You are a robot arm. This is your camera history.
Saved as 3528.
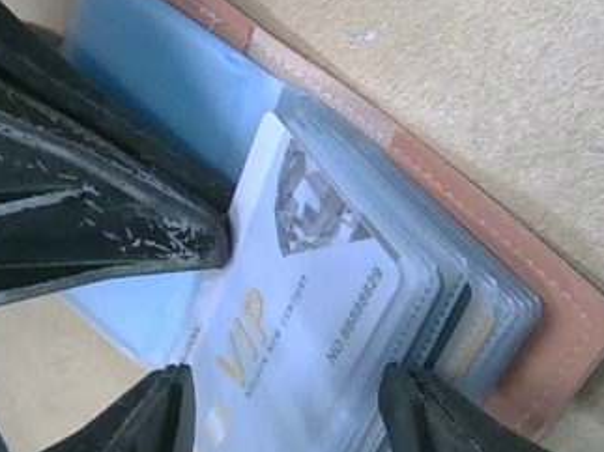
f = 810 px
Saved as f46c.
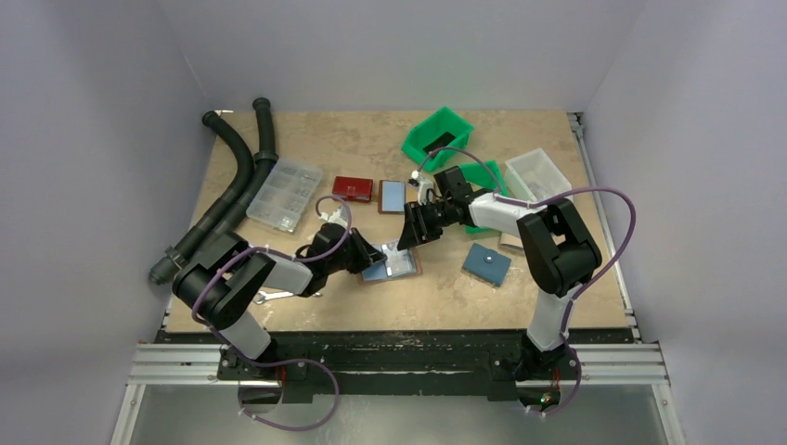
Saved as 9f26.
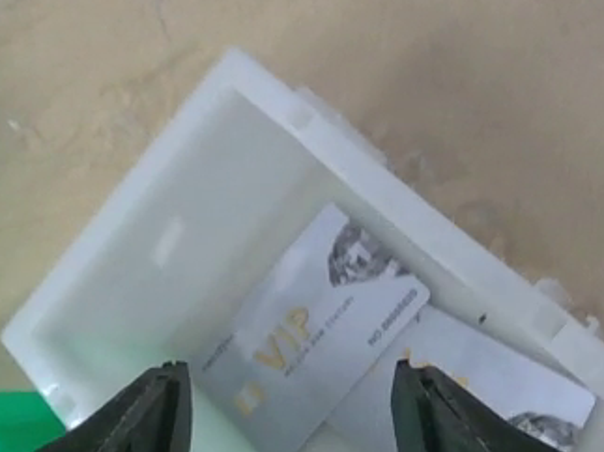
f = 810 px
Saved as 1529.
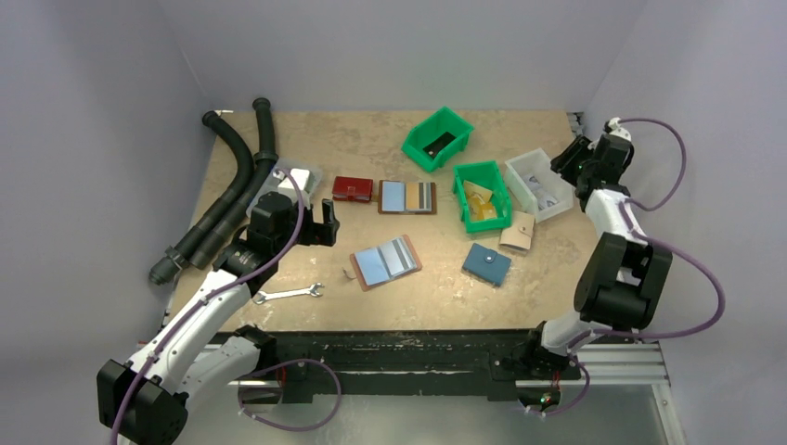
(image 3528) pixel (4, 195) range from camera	177 mm
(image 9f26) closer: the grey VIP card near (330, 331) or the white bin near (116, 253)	The white bin
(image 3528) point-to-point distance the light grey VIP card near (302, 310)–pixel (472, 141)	49 mm
